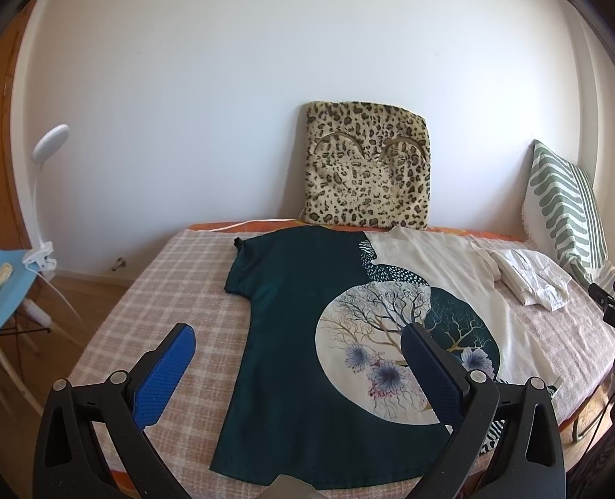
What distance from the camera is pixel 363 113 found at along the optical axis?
598mm

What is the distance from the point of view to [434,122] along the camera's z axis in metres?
0.631

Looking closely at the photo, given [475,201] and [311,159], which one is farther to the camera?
[475,201]

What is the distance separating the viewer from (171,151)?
672mm

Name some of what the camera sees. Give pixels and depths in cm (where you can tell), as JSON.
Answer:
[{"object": "leopard-print cushion", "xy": [367, 167], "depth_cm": 64.4}, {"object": "blue chair", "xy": [7, 287]}, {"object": "white clip lamp", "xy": [51, 143]}, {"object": "checked bedcover", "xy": [175, 291], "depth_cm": 37.8}]

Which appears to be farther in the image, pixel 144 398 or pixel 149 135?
pixel 149 135

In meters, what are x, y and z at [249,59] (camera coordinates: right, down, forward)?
(-0.165, -0.567, 0.554)

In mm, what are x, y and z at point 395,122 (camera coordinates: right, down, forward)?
(251, -359, 597)

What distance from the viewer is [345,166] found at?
64.5 centimetres

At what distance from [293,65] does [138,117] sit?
21.63 inches

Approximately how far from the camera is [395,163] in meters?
0.632

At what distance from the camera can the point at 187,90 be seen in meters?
0.588

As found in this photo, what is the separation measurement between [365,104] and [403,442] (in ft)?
2.409

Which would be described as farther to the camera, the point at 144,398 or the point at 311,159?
the point at 311,159

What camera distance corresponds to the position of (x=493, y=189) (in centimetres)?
71.5

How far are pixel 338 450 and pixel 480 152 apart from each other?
0.931 meters

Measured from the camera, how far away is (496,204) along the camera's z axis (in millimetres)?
737

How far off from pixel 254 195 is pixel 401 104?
1.786 feet
